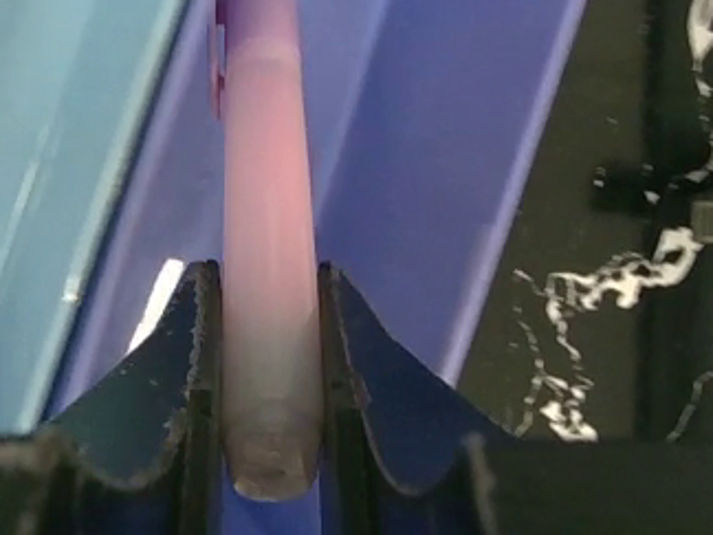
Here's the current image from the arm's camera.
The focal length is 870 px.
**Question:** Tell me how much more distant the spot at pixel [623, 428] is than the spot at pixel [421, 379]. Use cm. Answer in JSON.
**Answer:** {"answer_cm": 20.4}

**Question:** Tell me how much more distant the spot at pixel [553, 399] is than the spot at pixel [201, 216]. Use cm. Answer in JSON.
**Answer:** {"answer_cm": 7.0}

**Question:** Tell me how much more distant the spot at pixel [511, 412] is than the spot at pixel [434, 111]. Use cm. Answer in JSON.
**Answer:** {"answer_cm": 8.0}

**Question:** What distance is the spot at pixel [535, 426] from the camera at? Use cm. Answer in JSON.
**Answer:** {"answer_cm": 28.4}

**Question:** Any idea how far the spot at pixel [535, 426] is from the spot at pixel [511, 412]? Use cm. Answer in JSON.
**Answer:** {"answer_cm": 1.1}

